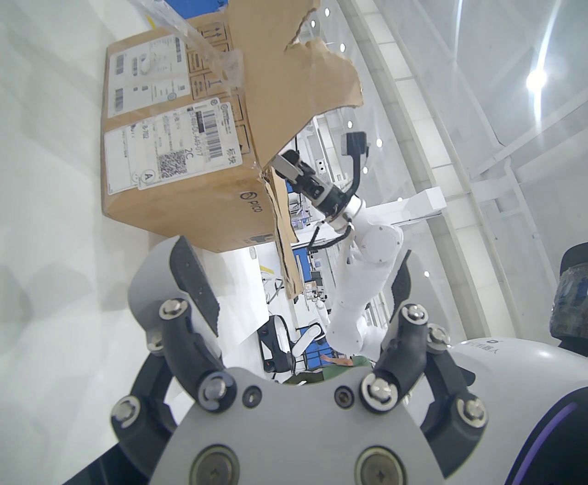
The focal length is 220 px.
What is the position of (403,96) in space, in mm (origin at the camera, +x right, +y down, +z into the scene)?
(2421, -3420, 4946)

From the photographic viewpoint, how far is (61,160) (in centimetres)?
17.4

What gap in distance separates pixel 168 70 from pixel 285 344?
306.8cm

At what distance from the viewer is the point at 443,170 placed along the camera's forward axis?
4734mm

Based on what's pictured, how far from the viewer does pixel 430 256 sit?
217.12 inches

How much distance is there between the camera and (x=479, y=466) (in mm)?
225

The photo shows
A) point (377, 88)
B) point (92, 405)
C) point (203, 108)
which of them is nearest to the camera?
point (92, 405)

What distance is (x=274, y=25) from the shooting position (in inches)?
7.38

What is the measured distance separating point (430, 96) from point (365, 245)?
20.597 feet

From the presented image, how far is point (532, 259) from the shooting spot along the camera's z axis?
3.80m

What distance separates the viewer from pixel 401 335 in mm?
77

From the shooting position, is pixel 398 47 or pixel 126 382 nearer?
pixel 126 382

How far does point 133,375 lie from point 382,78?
7175 mm

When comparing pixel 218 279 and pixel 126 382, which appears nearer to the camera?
pixel 126 382

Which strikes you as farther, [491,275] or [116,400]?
[491,275]

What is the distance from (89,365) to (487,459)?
1.395ft

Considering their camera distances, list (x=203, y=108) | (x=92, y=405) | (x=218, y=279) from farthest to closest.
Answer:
(x=218, y=279)
(x=203, y=108)
(x=92, y=405)

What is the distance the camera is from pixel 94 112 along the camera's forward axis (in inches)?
8.60

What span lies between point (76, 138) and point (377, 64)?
7.28 metres

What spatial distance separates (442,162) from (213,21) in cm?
578.6

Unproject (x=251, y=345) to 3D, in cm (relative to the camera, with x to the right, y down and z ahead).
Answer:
(-59.1, 126.1, 267.2)

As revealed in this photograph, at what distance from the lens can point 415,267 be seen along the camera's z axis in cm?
10.8

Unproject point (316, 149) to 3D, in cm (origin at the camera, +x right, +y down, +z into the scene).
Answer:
(55.7, -293.4, 688.0)
